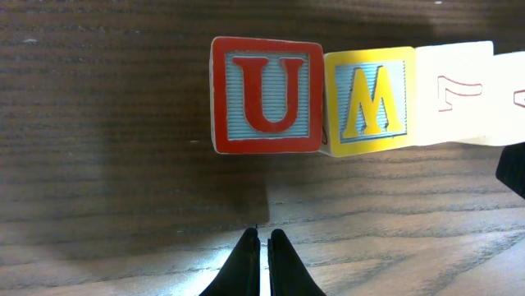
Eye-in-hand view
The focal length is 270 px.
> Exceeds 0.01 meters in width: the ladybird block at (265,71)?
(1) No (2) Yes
(2) Yes
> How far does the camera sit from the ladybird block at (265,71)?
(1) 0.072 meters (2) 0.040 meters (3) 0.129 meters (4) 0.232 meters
(1) 0.072 meters
